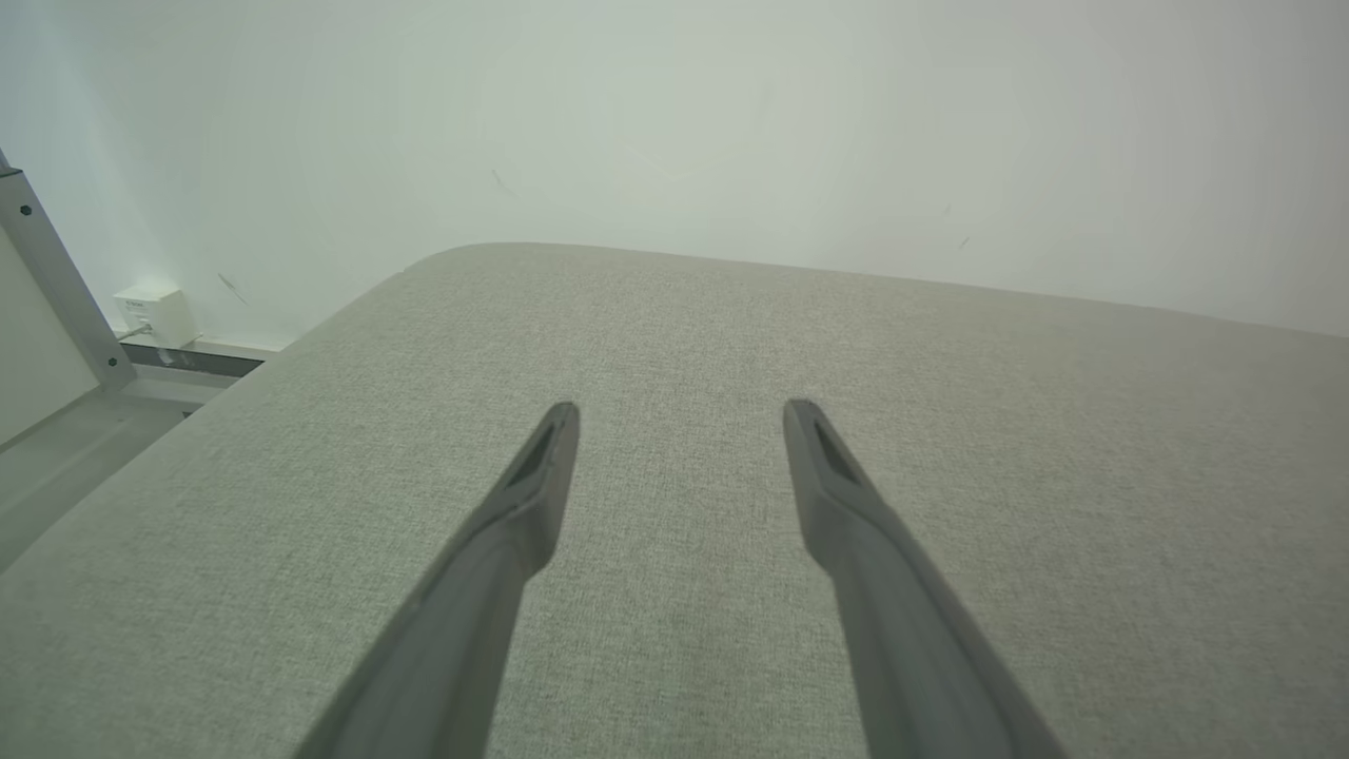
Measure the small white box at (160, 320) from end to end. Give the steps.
True size ~ 10.7 cm
Opposite edges: (143, 286), (174, 348)
Apparent size = sqrt((174 - 143)**2 + (348 - 286)**2) = 69 px
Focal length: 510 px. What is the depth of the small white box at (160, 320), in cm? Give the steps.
Depth = focal length * true size / apparent size = 510 * 10.7 / 69 = 79.1 cm
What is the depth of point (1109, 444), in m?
0.266
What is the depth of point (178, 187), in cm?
68.1
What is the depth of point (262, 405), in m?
0.285
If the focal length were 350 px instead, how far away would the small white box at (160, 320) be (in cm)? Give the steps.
Depth = focal length * true size / apparent size = 350 * 10.7 / 69 = 54.3 cm
